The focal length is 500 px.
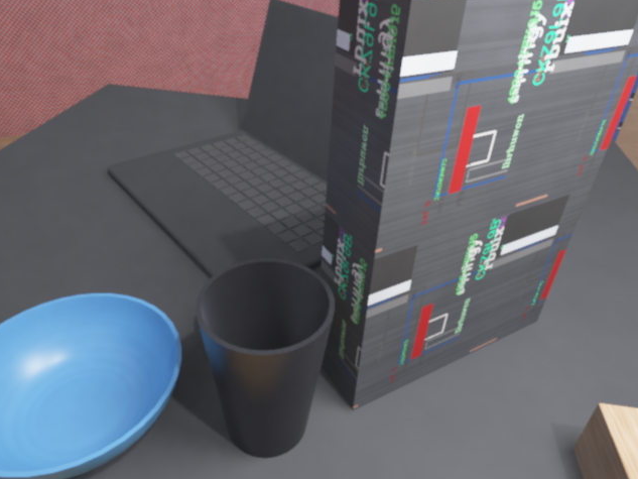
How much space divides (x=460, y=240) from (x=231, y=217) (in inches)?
11.34

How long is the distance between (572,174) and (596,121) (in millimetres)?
39

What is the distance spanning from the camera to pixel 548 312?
1.502ft

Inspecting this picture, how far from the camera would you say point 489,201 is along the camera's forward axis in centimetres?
30.8

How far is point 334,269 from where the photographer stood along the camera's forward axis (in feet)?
1.081

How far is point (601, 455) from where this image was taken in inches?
12.27

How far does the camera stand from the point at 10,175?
605mm

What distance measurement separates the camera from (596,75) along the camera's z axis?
11.60 inches

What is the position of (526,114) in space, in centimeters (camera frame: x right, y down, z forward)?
(11.8, -7.1, 28.1)

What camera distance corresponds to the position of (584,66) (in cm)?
28.4

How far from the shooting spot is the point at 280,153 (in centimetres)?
66.6

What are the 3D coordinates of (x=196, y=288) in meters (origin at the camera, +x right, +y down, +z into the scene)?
(-0.113, 0.045, 0.458)

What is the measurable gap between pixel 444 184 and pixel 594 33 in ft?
0.387

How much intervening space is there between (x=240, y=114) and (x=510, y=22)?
2.019 feet

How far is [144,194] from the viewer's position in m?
0.565

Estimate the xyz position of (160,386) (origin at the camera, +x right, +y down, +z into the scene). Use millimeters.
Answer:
(-110, 102, 349)
